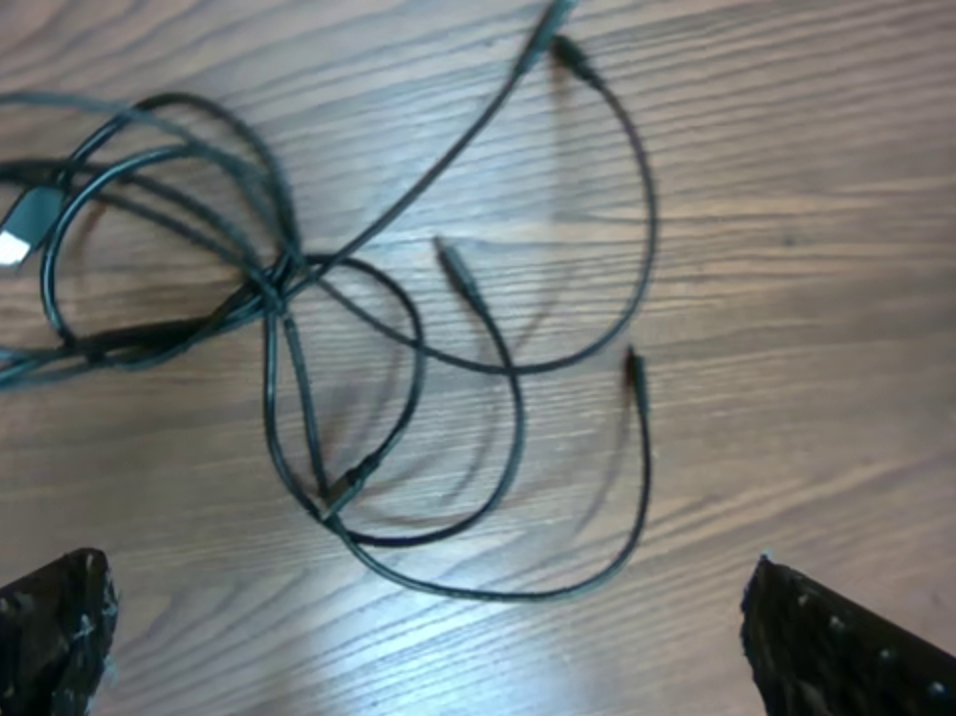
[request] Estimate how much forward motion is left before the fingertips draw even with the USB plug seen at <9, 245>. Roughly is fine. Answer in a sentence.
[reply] The remaining forward travel before the fingers are even with the USB plug seen at <9, 245> is 8 in.
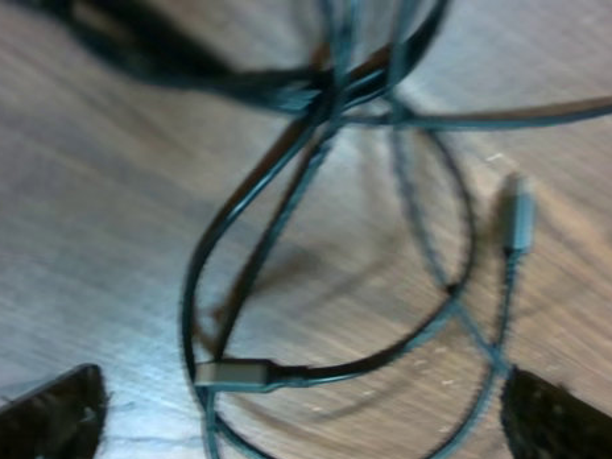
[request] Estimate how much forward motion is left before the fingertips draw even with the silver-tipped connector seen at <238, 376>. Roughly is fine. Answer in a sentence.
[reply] The remaining forward travel before the fingers are even with the silver-tipped connector seen at <238, 376> is 2 in.
